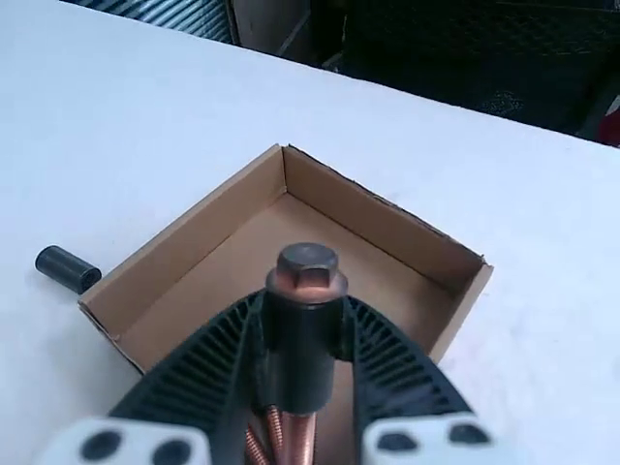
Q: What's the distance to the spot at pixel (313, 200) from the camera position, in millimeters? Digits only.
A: 311
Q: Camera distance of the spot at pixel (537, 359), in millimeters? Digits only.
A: 257
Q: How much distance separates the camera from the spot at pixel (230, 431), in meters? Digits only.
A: 0.087
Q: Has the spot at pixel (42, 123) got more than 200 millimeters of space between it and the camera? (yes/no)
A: yes
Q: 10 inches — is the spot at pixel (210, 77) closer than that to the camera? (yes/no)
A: no
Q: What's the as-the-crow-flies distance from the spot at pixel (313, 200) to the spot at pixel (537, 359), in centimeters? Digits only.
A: 17.3
